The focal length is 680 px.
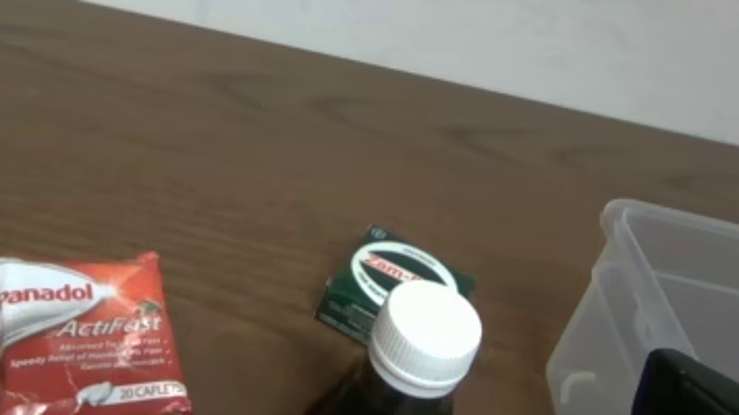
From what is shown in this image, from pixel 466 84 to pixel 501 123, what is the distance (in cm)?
6.5

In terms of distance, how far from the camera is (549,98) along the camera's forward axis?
0.652 meters

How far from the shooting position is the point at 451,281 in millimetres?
361

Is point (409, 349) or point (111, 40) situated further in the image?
point (111, 40)

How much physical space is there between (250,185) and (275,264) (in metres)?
0.069

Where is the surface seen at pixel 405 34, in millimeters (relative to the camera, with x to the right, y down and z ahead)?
(32, -156, 602)

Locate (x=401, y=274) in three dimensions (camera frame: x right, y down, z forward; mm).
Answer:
(15, 34, 351)

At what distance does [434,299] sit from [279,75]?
1.237 ft

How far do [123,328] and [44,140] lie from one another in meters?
0.191

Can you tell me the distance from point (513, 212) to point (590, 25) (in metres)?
0.231

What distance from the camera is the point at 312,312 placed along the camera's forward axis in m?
0.350

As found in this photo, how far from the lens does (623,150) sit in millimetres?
619

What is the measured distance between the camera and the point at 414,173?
485 millimetres

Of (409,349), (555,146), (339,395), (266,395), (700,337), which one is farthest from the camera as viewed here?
(555,146)

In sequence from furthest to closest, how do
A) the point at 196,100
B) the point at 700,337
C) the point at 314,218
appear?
the point at 196,100
the point at 314,218
the point at 700,337

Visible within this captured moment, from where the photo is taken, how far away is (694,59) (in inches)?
25.16

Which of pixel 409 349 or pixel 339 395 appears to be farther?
pixel 339 395

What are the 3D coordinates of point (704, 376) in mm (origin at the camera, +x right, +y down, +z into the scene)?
(40, 20, 88)

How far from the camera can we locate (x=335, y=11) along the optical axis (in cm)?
58.3

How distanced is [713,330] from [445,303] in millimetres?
202

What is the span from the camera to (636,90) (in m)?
0.654

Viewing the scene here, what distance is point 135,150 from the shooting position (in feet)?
1.353

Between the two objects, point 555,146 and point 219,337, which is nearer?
point 219,337
